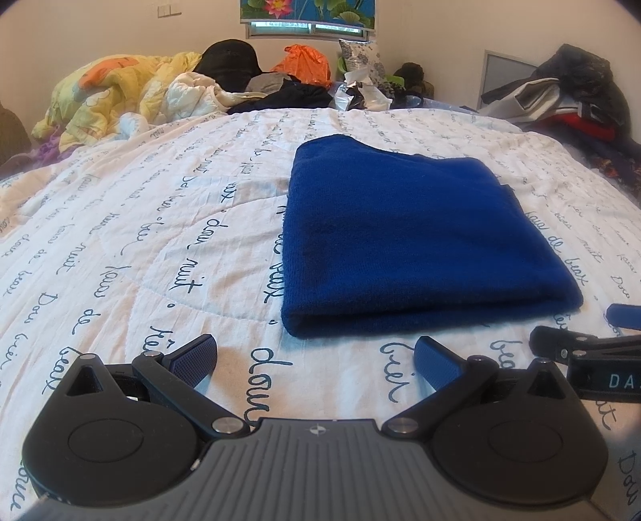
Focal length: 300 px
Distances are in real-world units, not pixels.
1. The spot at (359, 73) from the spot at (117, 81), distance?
Around 75.1 cm
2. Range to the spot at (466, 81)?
Around 201.4 cm
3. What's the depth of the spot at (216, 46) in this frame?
Around 79.0 cm
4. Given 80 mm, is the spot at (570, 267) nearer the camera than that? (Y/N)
N
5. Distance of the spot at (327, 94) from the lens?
Around 79.1 cm
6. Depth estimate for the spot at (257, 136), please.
Around 47.4 cm
